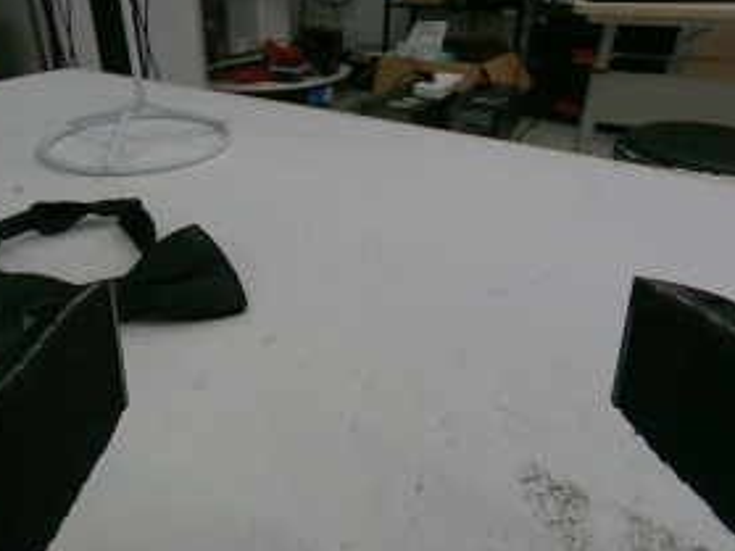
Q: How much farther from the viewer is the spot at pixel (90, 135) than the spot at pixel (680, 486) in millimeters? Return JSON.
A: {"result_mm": 256}
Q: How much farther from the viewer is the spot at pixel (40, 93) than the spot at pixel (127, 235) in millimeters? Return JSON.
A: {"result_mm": 254}
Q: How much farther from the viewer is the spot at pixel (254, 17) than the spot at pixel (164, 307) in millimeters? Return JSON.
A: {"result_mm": 2810}
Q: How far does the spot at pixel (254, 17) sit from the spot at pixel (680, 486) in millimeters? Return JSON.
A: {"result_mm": 3274}
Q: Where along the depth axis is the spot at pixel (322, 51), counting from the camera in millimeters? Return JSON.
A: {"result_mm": 3321}
